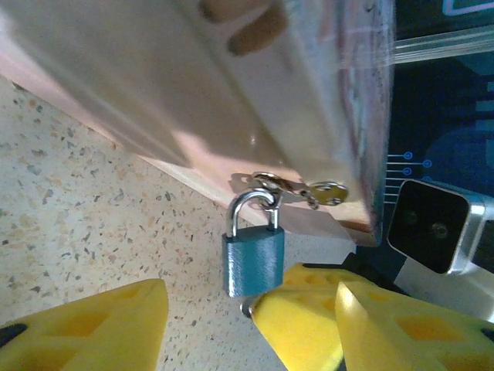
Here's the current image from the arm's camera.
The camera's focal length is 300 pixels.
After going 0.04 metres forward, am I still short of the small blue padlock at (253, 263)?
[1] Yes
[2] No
[2]
